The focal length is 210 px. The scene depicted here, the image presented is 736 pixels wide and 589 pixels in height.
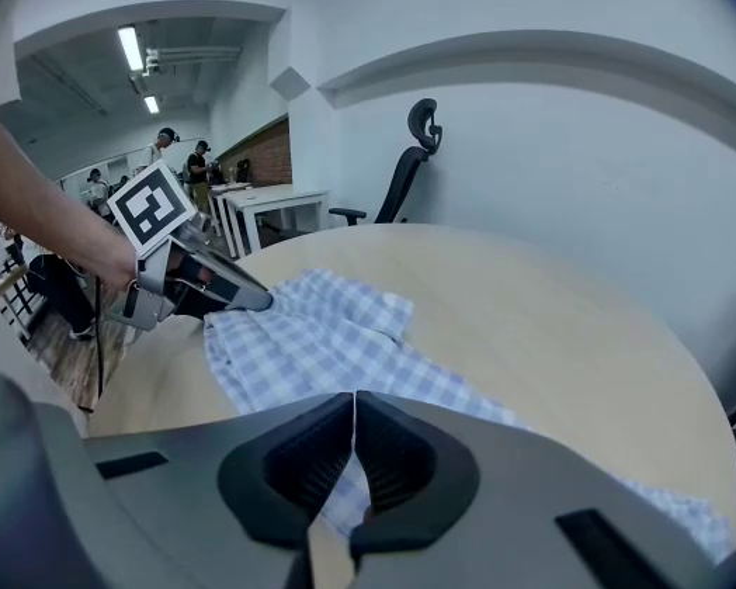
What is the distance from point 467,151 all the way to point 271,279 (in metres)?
0.984

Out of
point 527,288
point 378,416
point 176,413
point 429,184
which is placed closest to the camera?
point 378,416

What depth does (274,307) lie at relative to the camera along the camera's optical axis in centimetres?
23.5

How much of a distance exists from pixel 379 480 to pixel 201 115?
690.7 centimetres

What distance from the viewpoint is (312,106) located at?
1.137 meters

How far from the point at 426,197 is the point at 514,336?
993 mm

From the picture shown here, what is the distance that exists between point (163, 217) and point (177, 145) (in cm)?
647.6

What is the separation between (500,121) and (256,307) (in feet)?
3.513

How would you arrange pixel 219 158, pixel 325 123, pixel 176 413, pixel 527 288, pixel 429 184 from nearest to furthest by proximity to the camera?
pixel 176 413
pixel 527 288
pixel 429 184
pixel 325 123
pixel 219 158

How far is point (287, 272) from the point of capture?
1.169 ft

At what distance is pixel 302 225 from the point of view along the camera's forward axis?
175.0 centimetres

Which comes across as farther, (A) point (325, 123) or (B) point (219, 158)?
(B) point (219, 158)

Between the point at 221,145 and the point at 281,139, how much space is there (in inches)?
116.29

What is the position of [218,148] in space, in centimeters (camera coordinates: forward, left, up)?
(356.7, 334.2, 329.1)

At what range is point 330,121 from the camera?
123.5cm

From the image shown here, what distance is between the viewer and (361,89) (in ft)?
3.261

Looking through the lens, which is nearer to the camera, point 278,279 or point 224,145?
point 278,279

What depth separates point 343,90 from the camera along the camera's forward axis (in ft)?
3.549

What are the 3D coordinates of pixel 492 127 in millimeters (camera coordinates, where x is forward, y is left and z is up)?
(682, -529, 691)

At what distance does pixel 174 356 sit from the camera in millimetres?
190

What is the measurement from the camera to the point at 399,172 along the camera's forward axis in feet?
2.073

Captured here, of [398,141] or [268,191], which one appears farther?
[268,191]

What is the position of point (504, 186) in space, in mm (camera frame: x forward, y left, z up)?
(756, -581, 449)
